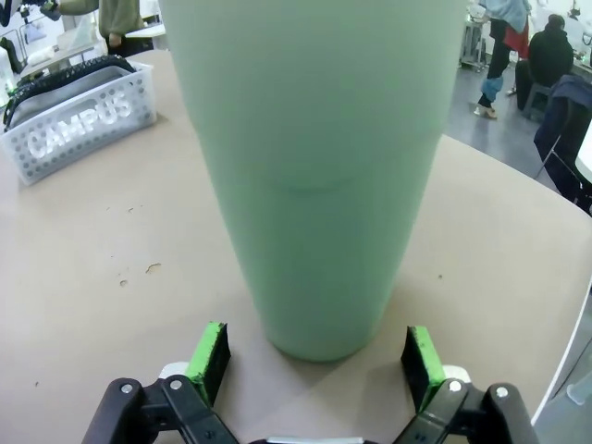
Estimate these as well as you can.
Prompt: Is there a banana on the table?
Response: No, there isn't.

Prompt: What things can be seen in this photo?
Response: A green cup, a basket with lettering on it, a table, gripper fingers, and people and chairs in the background.

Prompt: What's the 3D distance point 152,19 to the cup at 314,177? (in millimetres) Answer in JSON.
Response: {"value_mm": 5462}

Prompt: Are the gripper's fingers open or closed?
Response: Open.

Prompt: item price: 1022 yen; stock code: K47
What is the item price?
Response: 1022 yen

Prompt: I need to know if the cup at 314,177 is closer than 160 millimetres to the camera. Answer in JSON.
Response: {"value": true}

